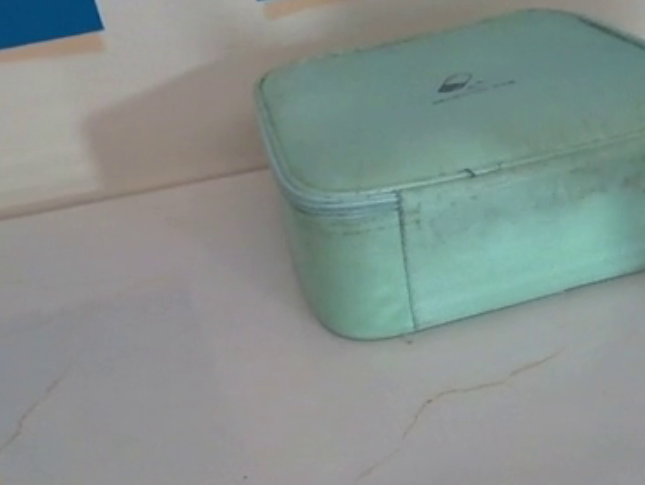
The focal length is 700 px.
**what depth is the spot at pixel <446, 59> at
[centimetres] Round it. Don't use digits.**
Forty-seven centimetres

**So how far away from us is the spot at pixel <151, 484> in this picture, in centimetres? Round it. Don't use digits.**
Thirty-two centimetres

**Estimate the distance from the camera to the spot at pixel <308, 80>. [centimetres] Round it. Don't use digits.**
Forty-eight centimetres

